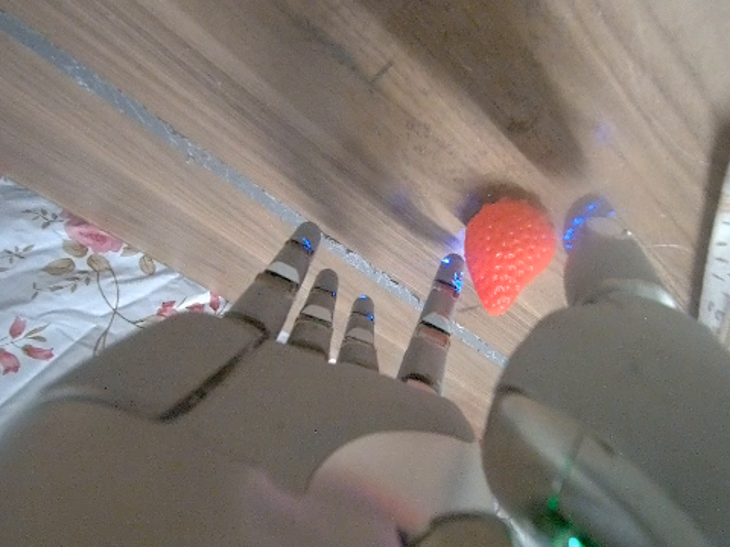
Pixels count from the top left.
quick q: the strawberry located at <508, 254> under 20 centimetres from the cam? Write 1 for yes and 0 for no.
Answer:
1
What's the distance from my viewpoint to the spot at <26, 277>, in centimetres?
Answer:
38.6 centimetres.
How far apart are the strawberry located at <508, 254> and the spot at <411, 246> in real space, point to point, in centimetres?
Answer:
8.6 centimetres.
